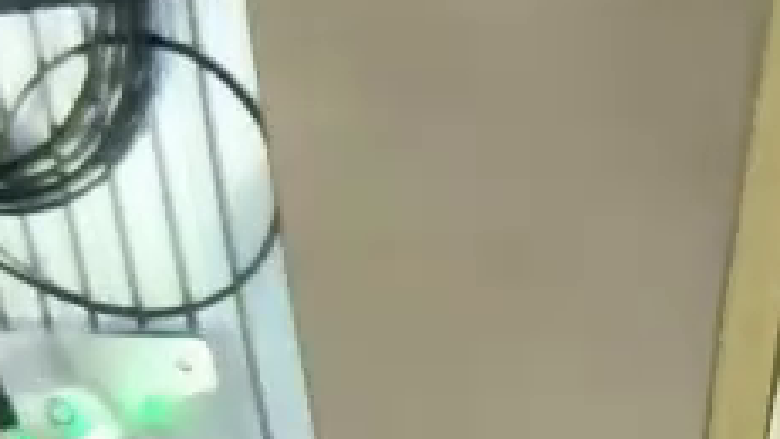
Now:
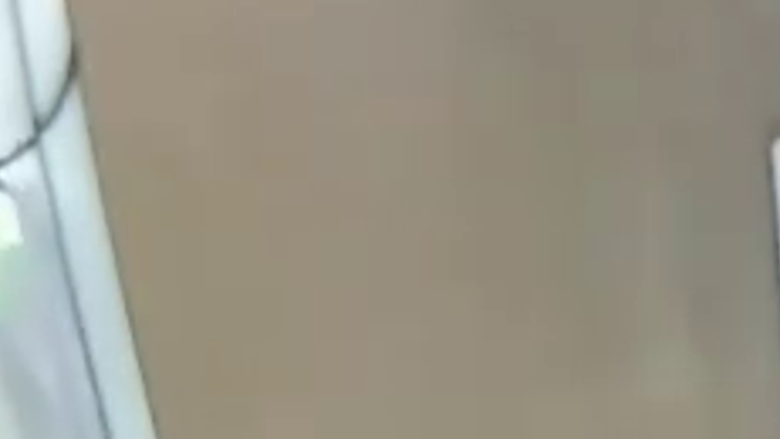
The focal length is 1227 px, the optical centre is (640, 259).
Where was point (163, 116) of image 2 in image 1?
[382, 408]
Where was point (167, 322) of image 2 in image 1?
out of view
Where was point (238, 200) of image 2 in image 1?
out of view
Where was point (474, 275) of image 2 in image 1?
out of view
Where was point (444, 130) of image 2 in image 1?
out of view
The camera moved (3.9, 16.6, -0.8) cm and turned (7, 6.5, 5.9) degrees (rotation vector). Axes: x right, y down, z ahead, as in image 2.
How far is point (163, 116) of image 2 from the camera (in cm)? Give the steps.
Match in image 1: (382, 408)
Lens distortion: too large to triangulate
Estimated depth: about 41.2 cm
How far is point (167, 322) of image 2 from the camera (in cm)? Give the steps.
Match in image 1: out of view, so can't triangulate
Estimated depth: about 43.2 cm
